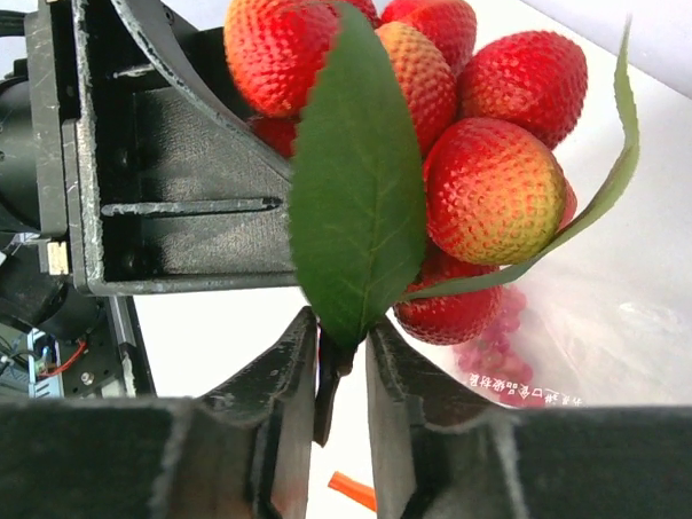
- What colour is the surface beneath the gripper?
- The surface beneath the gripper is white.
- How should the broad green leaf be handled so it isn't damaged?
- Hold it lightly near its base and avoid squeezing, folding or tugging the blade.
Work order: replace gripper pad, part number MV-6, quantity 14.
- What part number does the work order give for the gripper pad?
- MV-6
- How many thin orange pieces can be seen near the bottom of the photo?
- There is one thin orange piece near the bottom.
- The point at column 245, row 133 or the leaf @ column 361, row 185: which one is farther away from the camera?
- The point at column 245, row 133
